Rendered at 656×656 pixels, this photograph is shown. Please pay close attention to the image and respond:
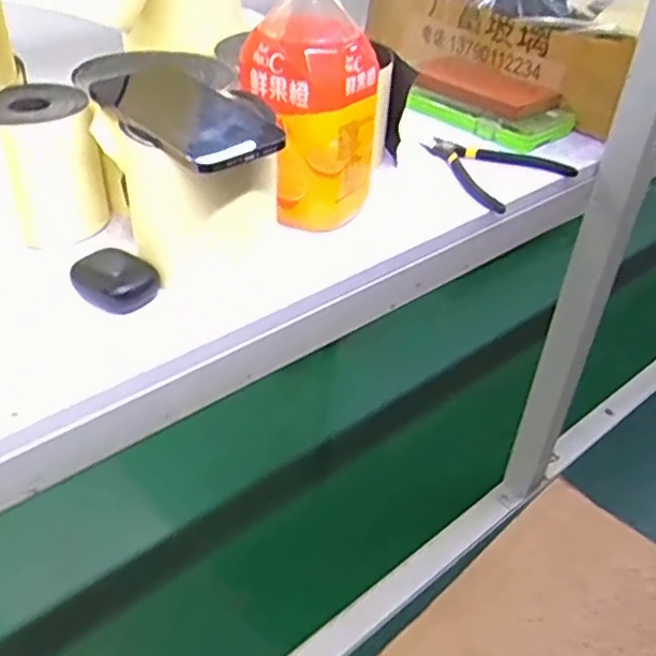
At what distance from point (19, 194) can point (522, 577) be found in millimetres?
713

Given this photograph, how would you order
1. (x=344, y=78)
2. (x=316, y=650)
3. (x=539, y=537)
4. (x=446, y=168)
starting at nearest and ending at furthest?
(x=344, y=78), (x=446, y=168), (x=316, y=650), (x=539, y=537)

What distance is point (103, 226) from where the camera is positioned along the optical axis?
0.579m

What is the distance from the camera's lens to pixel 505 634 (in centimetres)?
80.6

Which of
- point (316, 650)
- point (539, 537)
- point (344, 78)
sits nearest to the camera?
point (344, 78)

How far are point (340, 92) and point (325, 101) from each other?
12mm

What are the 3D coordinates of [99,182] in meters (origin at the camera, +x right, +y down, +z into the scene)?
(-0.185, -0.117, 0.565)

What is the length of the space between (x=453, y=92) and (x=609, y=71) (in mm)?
155

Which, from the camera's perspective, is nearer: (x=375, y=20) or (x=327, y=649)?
(x=327, y=649)

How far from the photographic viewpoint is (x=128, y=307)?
483mm

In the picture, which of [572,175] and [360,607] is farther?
[360,607]

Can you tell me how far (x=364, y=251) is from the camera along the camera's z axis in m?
0.754

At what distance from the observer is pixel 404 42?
91.2 cm

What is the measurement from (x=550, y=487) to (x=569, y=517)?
0.048 metres

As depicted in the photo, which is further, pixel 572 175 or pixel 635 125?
pixel 635 125

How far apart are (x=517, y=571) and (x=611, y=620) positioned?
0.387ft

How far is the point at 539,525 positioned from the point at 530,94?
0.537m

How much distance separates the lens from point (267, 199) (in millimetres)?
501

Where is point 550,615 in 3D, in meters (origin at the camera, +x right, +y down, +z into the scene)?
(0.264, 0.341, 0.830)

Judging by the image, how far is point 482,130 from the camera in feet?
2.407

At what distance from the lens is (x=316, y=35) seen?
19.47 inches

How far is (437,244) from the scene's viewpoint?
0.591 m

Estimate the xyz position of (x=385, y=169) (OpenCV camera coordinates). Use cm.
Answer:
(5.8, -15.9, 70.4)
